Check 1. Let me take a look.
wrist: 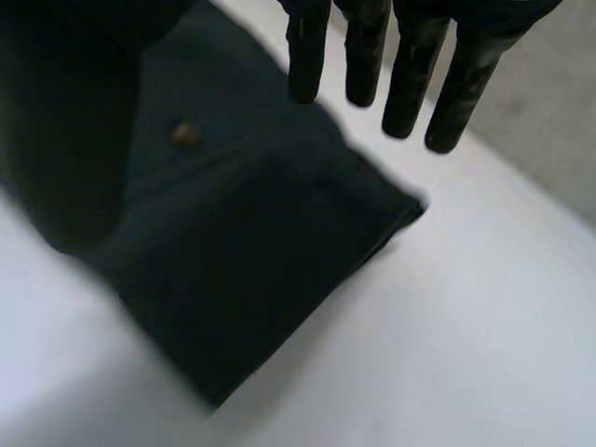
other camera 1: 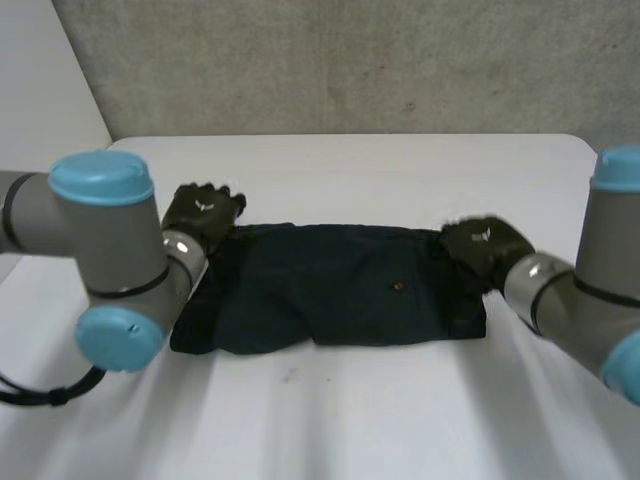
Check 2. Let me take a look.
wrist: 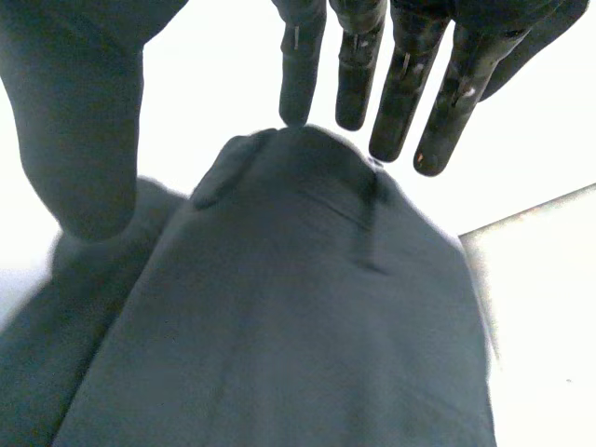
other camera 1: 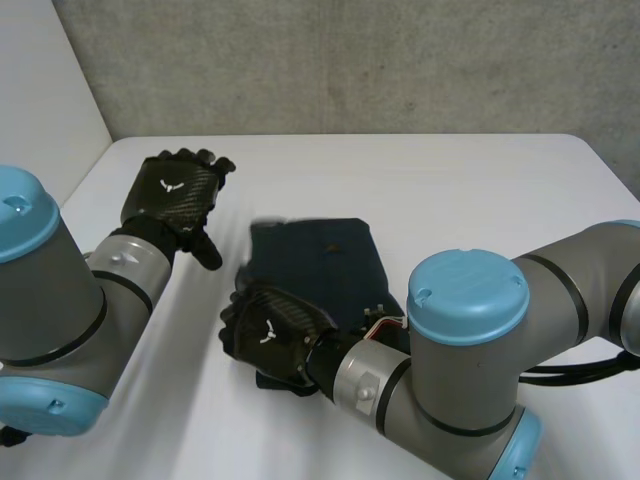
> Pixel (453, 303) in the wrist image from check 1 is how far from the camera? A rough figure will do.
29 cm
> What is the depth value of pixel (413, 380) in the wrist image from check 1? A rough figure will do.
22 cm
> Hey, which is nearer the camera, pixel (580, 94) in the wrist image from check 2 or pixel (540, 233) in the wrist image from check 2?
pixel (580, 94) in the wrist image from check 2
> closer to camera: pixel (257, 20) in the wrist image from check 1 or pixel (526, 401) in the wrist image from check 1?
pixel (526, 401) in the wrist image from check 1
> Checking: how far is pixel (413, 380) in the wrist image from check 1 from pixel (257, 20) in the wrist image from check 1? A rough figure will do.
53 cm
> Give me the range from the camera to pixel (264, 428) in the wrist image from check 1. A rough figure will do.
16 cm
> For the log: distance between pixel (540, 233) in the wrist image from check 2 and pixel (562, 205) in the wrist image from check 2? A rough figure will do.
8 cm
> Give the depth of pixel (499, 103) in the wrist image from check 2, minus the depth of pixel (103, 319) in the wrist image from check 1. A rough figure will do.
48 cm
